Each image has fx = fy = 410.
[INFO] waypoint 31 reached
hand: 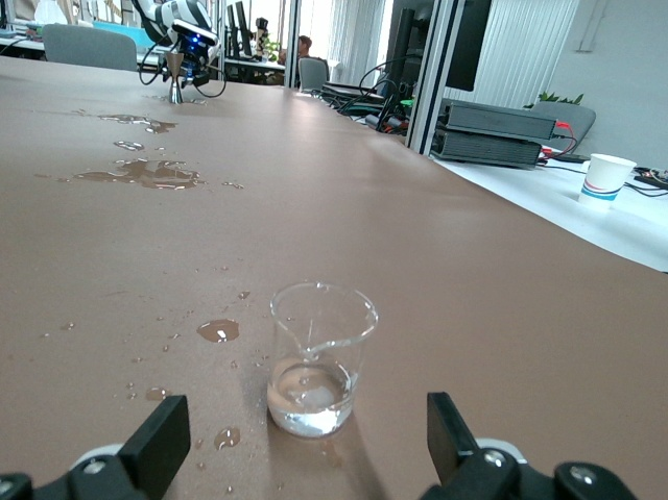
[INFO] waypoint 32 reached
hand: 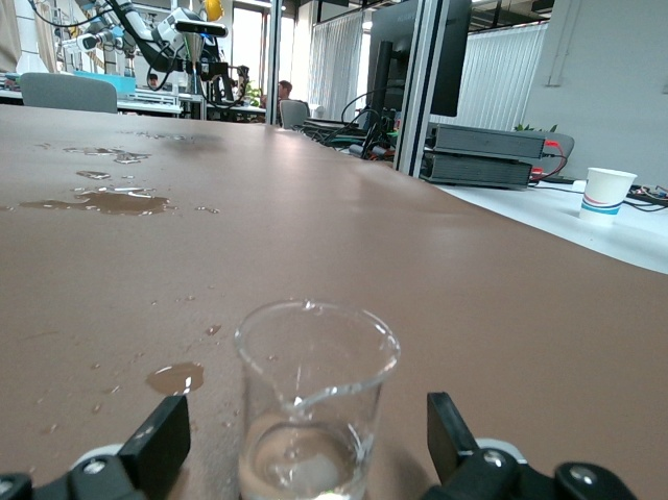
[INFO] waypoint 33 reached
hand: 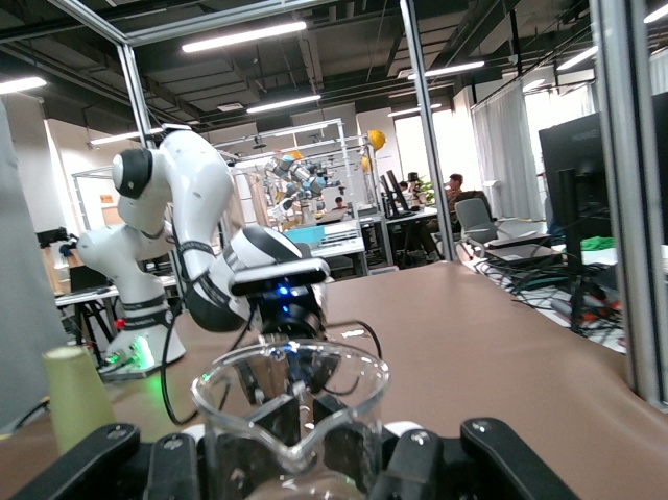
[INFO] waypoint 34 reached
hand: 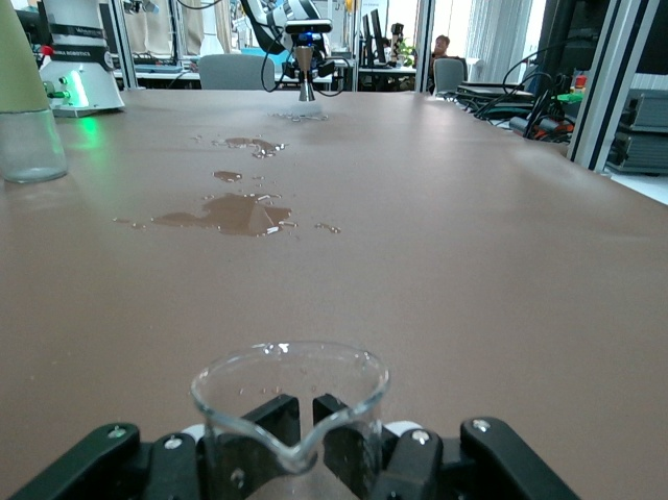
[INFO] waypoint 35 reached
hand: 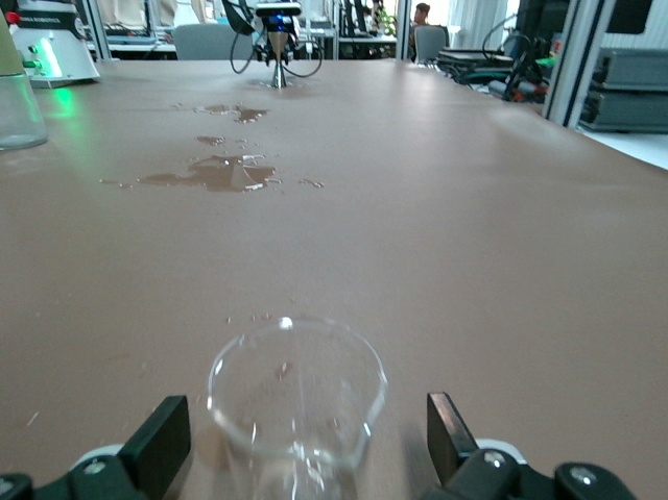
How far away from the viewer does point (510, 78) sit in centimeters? It's 91.4cm away.
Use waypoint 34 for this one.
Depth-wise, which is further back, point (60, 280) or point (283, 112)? Point (283, 112) lies farther out.
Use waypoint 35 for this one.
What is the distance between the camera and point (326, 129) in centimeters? Maybe 60.5cm.
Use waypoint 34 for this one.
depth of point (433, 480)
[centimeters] The camera is 9.5cm from point (433, 480).
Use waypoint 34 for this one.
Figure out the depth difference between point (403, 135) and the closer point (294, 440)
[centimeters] 70.1cm behind.
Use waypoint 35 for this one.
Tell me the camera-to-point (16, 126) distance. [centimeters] It's about 49.4cm away.
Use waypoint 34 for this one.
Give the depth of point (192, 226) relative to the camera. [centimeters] Roughly 39.3cm.
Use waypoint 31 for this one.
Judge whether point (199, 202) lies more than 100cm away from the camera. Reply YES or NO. NO
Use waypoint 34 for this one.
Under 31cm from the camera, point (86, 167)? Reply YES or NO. NO
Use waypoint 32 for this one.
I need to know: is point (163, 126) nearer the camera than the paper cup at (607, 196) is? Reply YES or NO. NO
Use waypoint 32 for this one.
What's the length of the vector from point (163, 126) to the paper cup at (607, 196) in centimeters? That's roughly 117.1cm.
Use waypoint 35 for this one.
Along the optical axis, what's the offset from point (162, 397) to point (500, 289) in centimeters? It's 7.4cm farther away.
